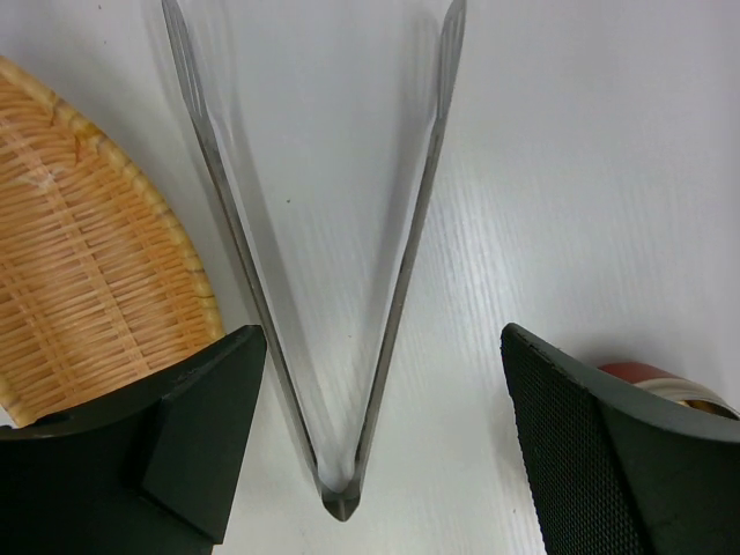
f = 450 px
The sideways correction needed to align the end effector with the woven basket at 106,295 is 5.2 inches left.
In the gripper's forward direction, the gap from the tips to the woven basket at 106,295 measures 2.0 inches.
